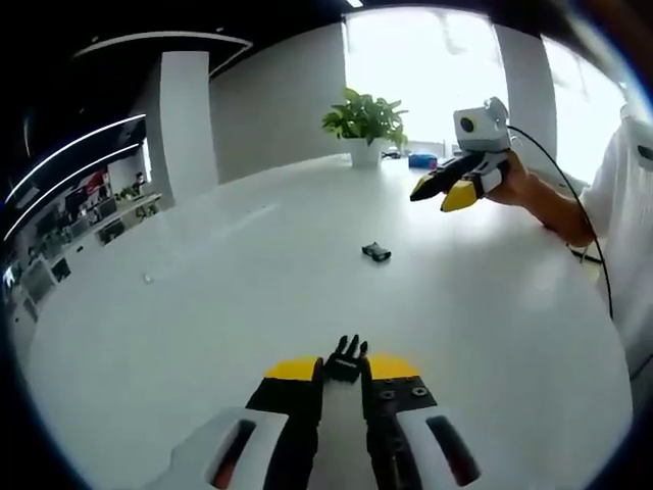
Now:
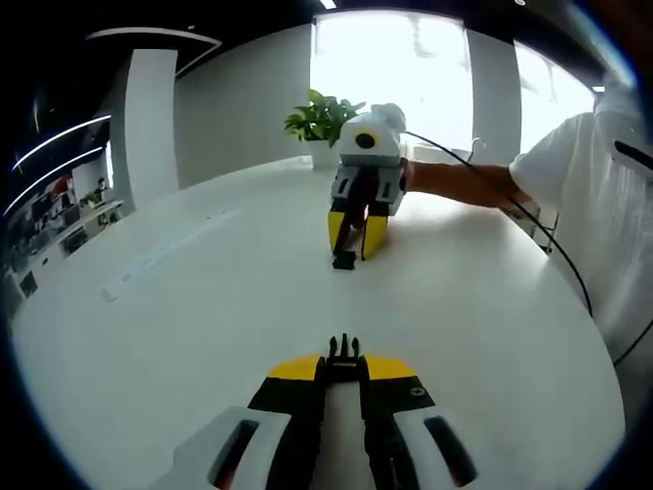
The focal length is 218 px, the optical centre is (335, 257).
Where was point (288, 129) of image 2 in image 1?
[325, 127]
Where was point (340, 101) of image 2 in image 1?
[376, 99]
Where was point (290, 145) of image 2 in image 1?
[327, 143]
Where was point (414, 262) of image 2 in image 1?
[444, 259]
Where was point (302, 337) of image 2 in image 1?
[331, 322]
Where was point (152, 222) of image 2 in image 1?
[192, 215]
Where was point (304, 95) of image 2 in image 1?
[340, 94]
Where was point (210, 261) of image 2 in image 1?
[250, 252]
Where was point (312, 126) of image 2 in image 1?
[350, 124]
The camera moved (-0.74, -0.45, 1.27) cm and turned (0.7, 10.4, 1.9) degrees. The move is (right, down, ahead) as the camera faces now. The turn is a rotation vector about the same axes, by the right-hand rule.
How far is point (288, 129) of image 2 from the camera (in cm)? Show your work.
In image 1: (325, 127)
Lens distortion: too large to triangulate
Estimated depth ≈ 81.2 cm
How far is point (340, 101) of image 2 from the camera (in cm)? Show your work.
In image 1: (376, 99)
Lens distortion: too large to triangulate
Estimated depth ≈ 76.0 cm
